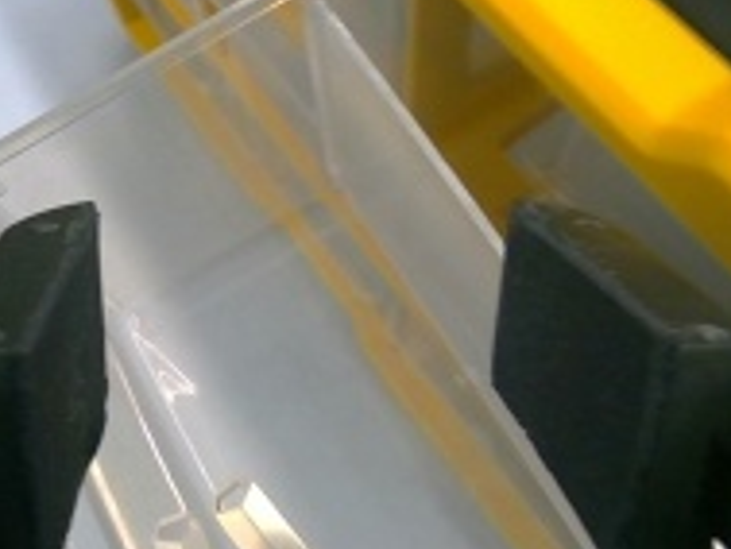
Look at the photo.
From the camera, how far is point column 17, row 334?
7.3 centimeters
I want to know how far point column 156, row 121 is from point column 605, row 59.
8.1 centimeters
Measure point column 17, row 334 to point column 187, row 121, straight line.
10.0 centimeters
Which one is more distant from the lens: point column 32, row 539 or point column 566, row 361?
point column 566, row 361
